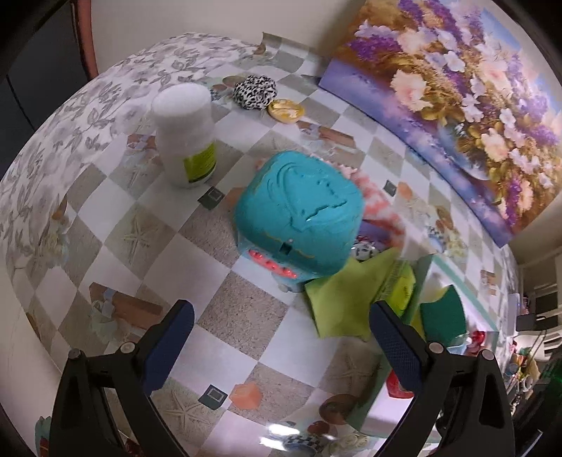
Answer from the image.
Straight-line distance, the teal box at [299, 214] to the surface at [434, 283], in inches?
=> 9.7 inches
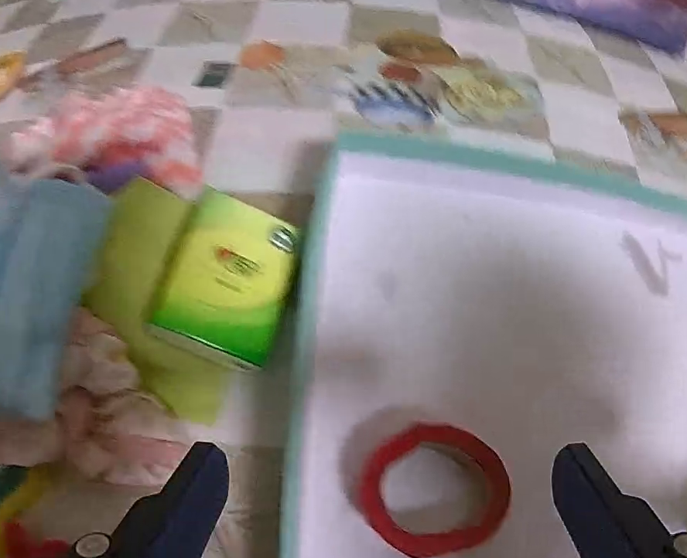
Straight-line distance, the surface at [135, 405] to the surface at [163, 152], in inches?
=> 4.1 inches
